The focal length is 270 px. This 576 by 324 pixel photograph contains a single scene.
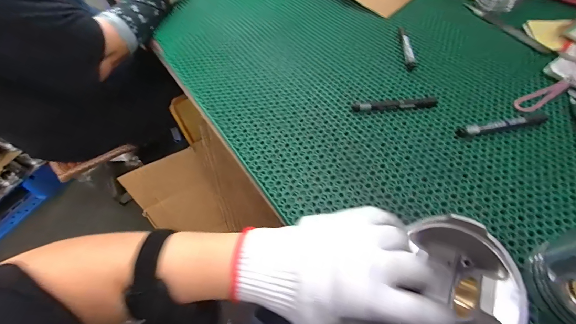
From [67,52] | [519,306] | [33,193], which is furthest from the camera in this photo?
[33,193]

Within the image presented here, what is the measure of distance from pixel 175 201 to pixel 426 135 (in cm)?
82.8

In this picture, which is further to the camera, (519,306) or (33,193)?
(33,193)

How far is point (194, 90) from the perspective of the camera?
536 mm

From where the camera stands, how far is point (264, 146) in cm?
45.2

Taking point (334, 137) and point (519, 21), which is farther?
point (519, 21)

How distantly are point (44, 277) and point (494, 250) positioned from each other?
0.374 meters

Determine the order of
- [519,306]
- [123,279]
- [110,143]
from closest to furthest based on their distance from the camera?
[123,279]
[519,306]
[110,143]

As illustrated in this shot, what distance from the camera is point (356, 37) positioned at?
1.978 feet

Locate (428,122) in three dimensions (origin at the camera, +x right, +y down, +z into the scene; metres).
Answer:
(0.239, -0.067, 0.456)

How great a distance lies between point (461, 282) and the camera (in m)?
0.286

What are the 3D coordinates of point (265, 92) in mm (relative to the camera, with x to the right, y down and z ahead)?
(-45, -136, 525)

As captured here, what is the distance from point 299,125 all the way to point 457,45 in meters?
0.386

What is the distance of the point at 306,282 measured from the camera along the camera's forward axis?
0.634 ft

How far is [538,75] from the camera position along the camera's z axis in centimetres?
48.3

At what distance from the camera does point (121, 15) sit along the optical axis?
0.583 m

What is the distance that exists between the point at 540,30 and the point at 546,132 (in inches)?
11.13

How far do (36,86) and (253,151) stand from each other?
65.5cm

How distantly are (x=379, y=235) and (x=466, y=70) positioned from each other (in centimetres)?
47.6

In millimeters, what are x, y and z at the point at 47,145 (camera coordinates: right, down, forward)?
(-721, -50, 805)

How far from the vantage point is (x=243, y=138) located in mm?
462

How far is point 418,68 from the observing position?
0.530 metres

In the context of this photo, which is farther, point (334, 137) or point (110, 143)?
point (110, 143)
